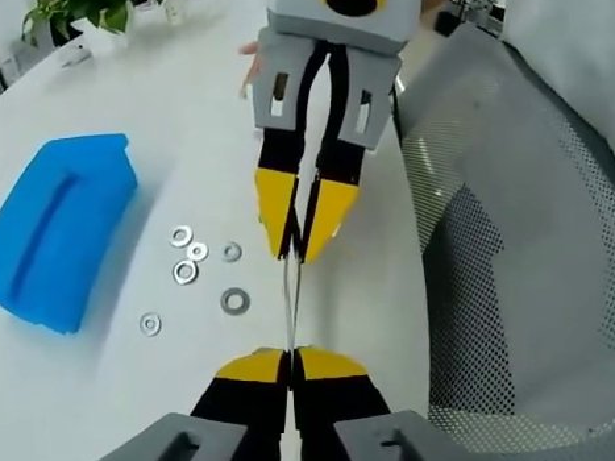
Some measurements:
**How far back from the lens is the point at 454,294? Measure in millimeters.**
Measured from the camera, the point at 454,294 is 207 millimeters away.

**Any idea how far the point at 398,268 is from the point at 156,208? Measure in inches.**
Going straight from the point at 398,268 to the point at 156,208 covers 8.1 inches.

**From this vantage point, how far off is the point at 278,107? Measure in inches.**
From the viewpoint of this photo, the point at 278,107 is 5.4 inches away.

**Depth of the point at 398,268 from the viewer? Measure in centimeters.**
The point at 398,268 appears at a camera distance of 20.4 centimeters.

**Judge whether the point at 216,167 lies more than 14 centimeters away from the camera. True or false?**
True

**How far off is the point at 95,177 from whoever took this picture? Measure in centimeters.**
The point at 95,177 lies at roughly 21.9 centimeters from the camera.

